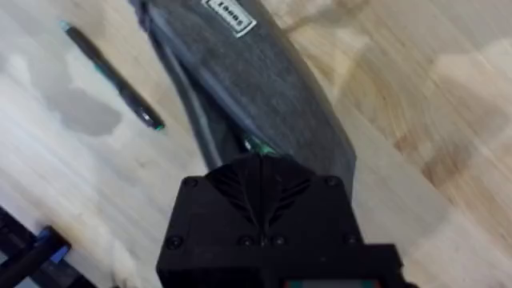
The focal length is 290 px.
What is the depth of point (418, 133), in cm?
24.8
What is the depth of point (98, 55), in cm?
29.3
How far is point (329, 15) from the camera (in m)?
0.234
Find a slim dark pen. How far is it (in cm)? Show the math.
Location: (136, 102)
Edge pixels: (63, 21), (160, 129)
Size in the image = √((160 - 63)² + (129 - 21)²) = 145 px
True size ≈ 14.5 cm
Depth = focal length × true size / size in the image = 290 × 14.5 / 145 = 29.0 cm
